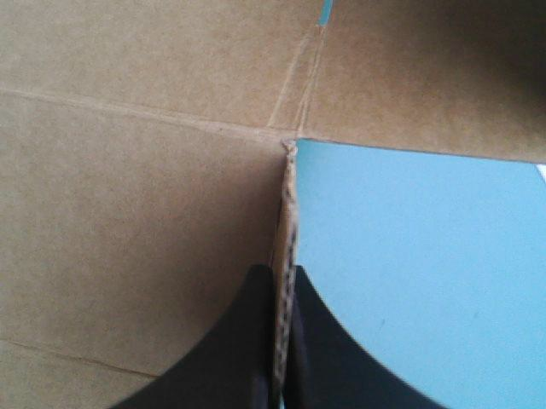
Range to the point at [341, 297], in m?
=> around 0.330 metres
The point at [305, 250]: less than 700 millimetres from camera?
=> yes
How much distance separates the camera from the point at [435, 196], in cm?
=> around 36.5 centimetres
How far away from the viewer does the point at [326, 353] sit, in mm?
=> around 76 millimetres
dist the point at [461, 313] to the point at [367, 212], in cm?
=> around 11.8 centimetres
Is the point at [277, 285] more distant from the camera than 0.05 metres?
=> yes
